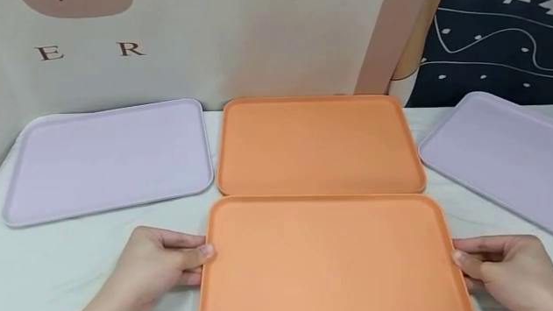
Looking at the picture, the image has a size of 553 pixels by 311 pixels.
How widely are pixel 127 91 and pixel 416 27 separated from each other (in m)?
0.479

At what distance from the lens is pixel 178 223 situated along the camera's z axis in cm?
57.7

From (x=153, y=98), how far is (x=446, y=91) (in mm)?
508

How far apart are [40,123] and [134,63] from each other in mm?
204

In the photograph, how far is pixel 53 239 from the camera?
56.8cm

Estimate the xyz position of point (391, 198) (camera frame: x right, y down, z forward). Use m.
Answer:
(0.152, 0.060, 0.566)

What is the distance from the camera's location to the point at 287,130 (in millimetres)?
681

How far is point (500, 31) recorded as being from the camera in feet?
2.025

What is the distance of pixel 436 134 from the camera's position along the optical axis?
2.185ft

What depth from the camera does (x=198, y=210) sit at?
59.3cm

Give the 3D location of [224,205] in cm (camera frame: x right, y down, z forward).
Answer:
(-7.0, 7.3, 56.3)

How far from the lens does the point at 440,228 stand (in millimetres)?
542

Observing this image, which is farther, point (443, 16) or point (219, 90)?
point (219, 90)

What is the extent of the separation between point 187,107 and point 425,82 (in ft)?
1.354

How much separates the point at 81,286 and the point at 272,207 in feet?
0.858

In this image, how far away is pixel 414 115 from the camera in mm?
694

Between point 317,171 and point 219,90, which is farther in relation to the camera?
point 219,90

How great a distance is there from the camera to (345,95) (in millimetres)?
720

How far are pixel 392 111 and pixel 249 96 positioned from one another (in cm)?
24.4

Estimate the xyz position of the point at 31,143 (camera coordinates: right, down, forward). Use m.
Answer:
(-0.397, -0.022, 0.657)
